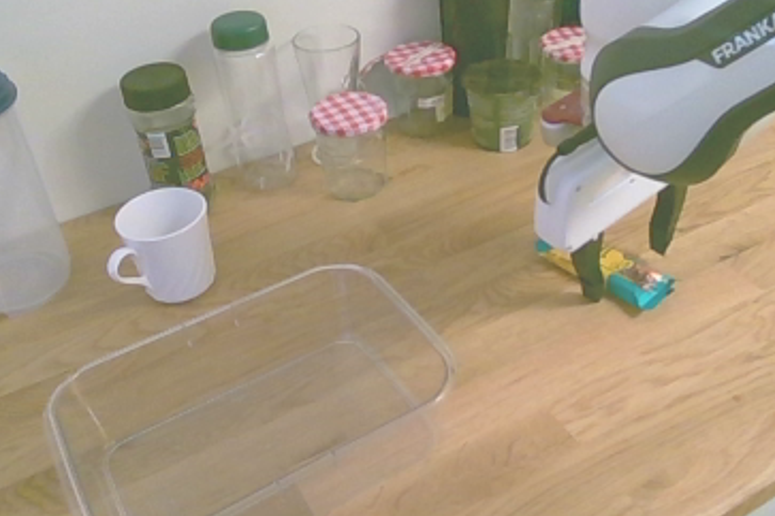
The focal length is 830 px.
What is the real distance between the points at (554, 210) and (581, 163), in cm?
4.1
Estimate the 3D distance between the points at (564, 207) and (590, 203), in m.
0.028
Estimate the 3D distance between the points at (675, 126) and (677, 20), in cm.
6.7
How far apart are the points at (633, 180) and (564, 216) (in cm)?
7.5
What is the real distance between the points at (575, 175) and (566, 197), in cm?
1.7
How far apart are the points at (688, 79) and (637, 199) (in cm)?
24.6
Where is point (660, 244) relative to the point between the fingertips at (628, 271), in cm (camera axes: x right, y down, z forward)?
3.2, -2.6, 0.6
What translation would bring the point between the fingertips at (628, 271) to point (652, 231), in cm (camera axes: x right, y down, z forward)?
2.4, -3.8, 0.7
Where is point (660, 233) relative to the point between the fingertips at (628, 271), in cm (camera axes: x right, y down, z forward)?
2.9, -3.6, -0.2
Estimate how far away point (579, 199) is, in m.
0.634
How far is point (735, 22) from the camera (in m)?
0.417
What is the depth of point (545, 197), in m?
0.632
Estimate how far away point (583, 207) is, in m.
0.644
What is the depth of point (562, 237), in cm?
64.8
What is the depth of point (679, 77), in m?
0.452
